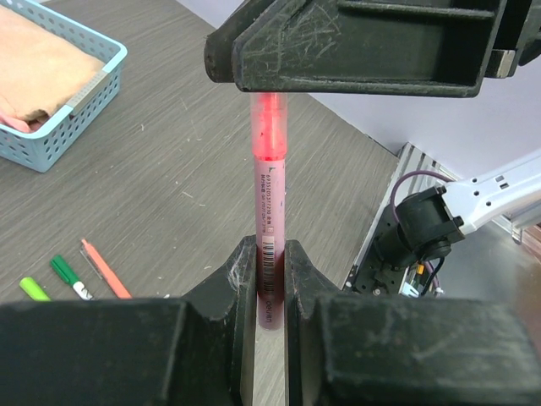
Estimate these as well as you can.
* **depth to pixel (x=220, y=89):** 24.6 inches
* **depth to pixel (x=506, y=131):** 24.9 inches
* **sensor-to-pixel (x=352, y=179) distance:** 24.4 inches
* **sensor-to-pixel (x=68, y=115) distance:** 15.3 inches
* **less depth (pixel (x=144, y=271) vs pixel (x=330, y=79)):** pixel (x=330, y=79)
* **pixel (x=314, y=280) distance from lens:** 3.7 inches
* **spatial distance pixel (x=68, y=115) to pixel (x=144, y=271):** 8.2 inches
